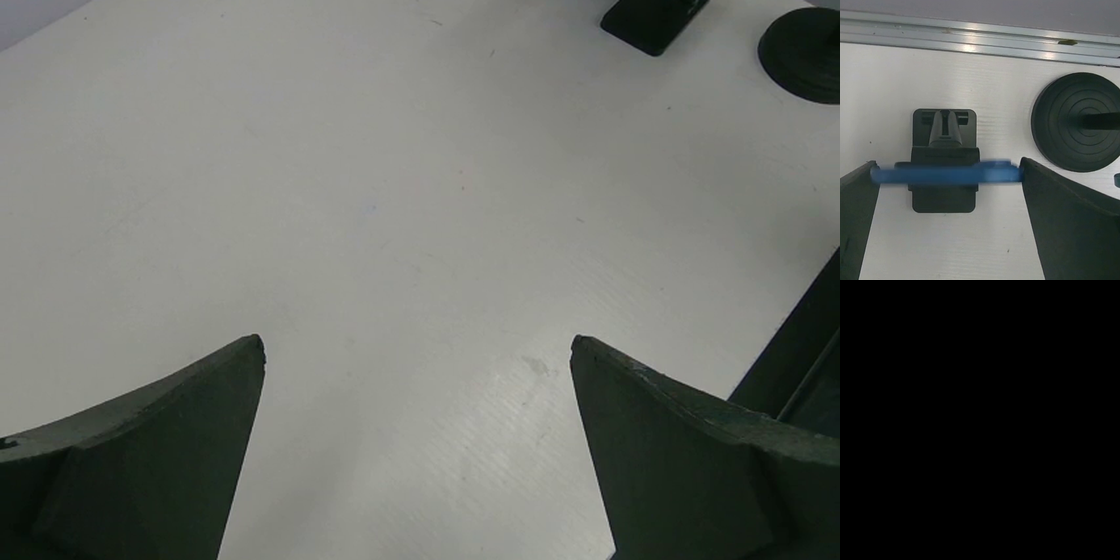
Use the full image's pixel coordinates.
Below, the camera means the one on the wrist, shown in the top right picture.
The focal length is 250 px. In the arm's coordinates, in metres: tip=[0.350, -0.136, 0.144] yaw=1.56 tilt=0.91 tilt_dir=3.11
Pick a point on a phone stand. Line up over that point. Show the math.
Phone stand: at (944, 200)
Going straight down, the gripper lands at: (950, 165)
Gap right in the image: about -0.005 m
Gap up in the image: about -0.049 m
Image right, in the arm's axes = (cos(yaw), sin(yaw)) = (cos(1.56), sin(1.56)) = (0.011, 1.000)
Image up, in the arm's axes = (-sin(yaw), cos(yaw)) = (-1.000, 0.011)
Move = gap right * image right + gap up * image up = -0.005 * (0.011, 1.000) + (-0.049) * (-1.000, 0.011) = (0.049, -0.006) m
Target = tip + move = (0.350, -0.136) + (0.049, -0.006) = (0.399, -0.142) m
Distance to move = sqrt(0.049^2 + (-0.006)^2) = 0.049 m
Lined up already (within 0.02 m)? 0.049 >= 0.02, so no
